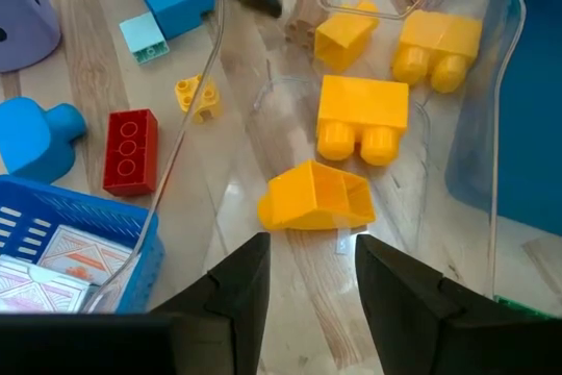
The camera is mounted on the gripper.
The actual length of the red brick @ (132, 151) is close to 0.068 m.
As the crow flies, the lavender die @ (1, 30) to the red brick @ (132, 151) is 0.158 m.
